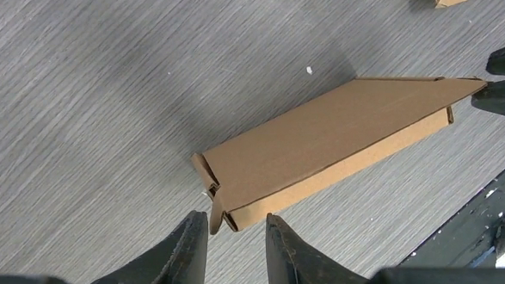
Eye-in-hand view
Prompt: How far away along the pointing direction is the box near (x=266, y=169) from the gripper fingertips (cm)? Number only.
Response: 2.4

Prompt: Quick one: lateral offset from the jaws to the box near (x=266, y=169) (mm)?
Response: 14 right

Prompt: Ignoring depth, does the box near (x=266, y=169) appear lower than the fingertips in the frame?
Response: no

